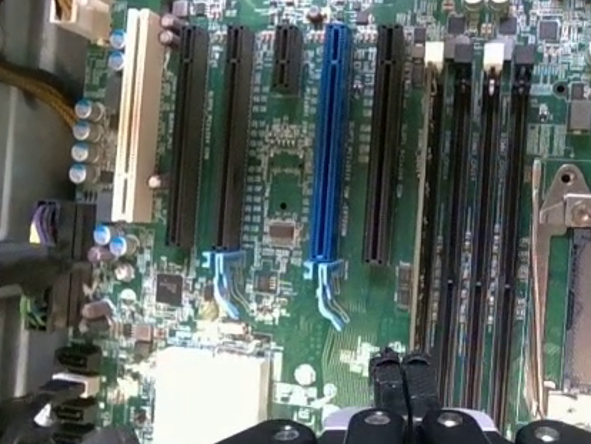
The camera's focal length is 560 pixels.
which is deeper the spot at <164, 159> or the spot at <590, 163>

spot at <164, 159>

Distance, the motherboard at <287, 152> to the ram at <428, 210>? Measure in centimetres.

6.1

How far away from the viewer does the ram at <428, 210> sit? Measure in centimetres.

20.6

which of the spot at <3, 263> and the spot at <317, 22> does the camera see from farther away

spot at <317, 22>

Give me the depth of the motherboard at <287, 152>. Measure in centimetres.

22.7

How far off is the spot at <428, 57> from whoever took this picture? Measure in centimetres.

19.1

